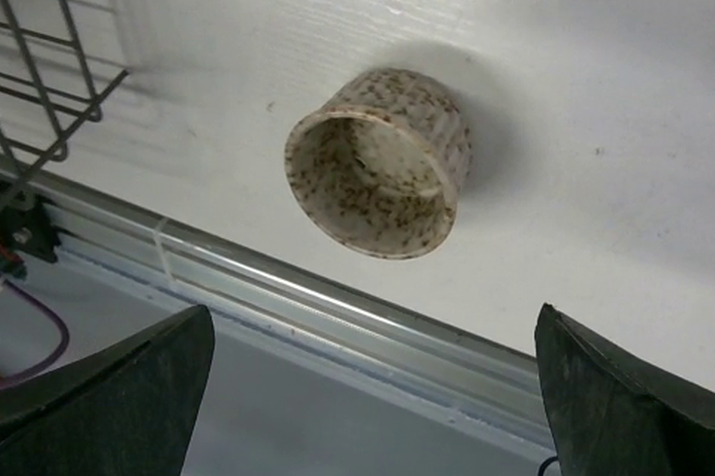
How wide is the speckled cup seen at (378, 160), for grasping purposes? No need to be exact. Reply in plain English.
The speckled cup seen at (378, 160) measures 0.07 metres across.
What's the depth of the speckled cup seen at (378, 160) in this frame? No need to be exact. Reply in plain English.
The range from the camera to the speckled cup seen at (378, 160) is 0.26 metres.
